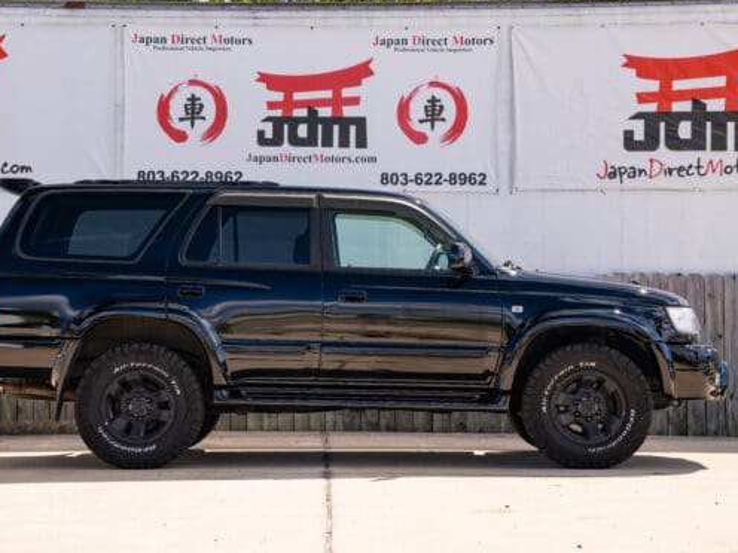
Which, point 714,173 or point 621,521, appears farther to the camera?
point 714,173

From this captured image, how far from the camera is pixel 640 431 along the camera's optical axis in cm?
1100

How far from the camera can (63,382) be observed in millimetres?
10939

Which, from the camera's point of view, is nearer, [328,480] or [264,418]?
[328,480]

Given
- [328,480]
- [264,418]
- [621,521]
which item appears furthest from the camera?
[264,418]

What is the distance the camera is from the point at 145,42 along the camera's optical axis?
14737 millimetres

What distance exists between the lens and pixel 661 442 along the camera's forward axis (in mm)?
13637

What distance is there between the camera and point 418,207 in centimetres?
1135

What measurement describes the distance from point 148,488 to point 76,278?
5.95ft

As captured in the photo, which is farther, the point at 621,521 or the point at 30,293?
the point at 30,293

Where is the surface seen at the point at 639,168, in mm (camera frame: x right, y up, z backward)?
(2423, 968, -14620)

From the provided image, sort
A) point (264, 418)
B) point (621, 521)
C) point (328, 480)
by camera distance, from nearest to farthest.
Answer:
1. point (621, 521)
2. point (328, 480)
3. point (264, 418)

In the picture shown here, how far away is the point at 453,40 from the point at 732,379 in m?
3.92

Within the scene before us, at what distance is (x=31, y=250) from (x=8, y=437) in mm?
3328

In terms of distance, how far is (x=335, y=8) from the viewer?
1482 cm

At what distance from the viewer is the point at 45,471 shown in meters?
11.0

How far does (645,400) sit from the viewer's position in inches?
433

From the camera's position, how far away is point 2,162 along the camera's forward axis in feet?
47.6

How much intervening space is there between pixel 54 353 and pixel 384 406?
226 cm

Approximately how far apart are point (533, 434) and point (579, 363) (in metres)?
0.58

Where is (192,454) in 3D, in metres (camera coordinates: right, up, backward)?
(-1.34, -1.36, -12.36)

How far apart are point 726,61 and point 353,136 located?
3.44m

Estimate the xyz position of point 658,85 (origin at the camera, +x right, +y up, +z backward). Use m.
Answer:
(2.61, 1.73, -14.73)
